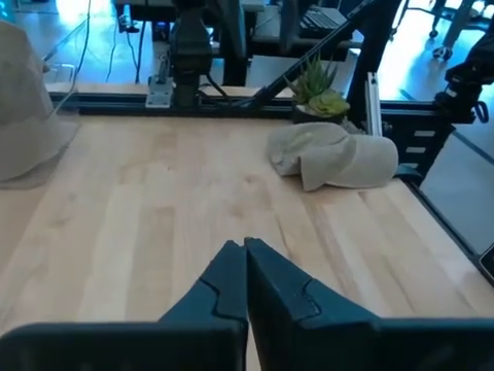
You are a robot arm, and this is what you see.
From where the camera stands, is the hat at (341, 159) or the small potted plant closer? Tell me briefly.
The hat is closest.
Before I go further, how long is the hat at (341, 159)? Tell me briefly.
It's about 21.1 cm long.
